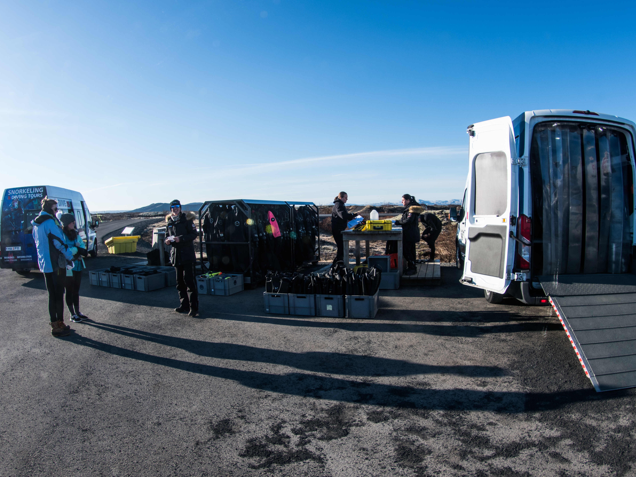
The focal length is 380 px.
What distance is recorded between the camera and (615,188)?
527 cm

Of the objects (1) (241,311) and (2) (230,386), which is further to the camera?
(1) (241,311)

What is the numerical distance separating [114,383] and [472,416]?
383 cm

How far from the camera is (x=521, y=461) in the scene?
109 inches

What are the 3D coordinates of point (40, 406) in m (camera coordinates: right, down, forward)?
(-2.82, 1.70, 3.94)

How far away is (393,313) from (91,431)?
4640 millimetres

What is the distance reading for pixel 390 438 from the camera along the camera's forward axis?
3.14 meters

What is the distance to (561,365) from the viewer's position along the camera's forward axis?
4.32 meters

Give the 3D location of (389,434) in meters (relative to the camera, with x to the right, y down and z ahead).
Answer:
(0.60, 1.65, 3.18)

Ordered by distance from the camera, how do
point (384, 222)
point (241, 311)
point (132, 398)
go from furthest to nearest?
1. point (384, 222)
2. point (241, 311)
3. point (132, 398)

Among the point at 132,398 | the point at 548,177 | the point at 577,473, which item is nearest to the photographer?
the point at 577,473

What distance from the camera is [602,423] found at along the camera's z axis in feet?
10.5

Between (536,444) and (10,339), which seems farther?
(10,339)

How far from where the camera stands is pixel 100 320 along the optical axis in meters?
6.95

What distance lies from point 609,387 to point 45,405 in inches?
223

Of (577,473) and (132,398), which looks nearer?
(577,473)

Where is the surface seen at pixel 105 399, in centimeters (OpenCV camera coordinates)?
(-221, 168, 403)

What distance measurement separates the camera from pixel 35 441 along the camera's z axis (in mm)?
3341

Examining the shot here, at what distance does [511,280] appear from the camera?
5134 millimetres

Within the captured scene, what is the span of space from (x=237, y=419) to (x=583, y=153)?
5.61m

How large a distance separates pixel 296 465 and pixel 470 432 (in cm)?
147

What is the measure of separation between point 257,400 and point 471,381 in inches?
89.3

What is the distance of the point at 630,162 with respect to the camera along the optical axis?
5.15 metres
